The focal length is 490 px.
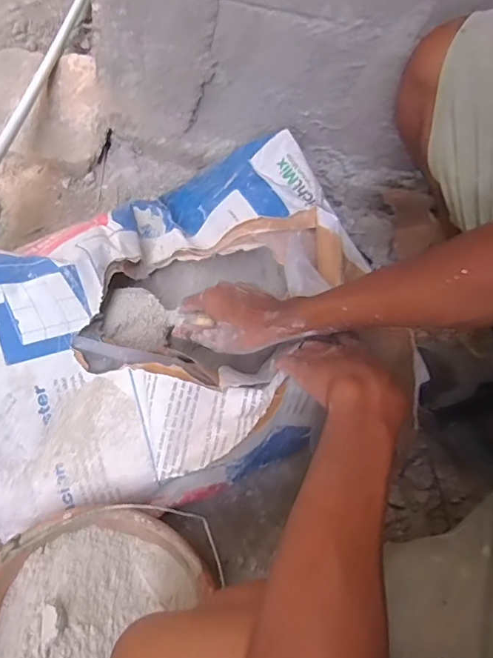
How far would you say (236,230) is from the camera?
0.66m

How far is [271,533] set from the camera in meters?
0.66

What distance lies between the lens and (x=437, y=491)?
733mm

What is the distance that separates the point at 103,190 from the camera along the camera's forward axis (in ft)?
2.54

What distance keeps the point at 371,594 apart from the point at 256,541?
14.92 inches

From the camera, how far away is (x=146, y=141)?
0.79 metres

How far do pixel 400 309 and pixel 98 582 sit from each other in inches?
14.86

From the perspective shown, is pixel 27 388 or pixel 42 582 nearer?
pixel 42 582

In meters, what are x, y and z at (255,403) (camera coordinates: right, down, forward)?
(0.001, 0.080, 0.511)

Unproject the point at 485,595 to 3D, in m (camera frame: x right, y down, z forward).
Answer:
(0.170, 0.201, 0.398)

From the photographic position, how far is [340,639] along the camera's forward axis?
0.883 feet

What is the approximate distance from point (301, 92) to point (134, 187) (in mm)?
278

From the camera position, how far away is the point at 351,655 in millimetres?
266

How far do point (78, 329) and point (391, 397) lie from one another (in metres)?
0.32

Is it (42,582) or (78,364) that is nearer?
(42,582)

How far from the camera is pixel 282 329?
1.769 ft

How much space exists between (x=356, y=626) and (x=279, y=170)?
0.54 m

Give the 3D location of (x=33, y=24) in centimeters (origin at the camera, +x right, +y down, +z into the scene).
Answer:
(-41.8, -58.0, 91.4)

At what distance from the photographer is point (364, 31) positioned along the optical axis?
0.64 m

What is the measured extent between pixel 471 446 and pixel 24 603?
561mm
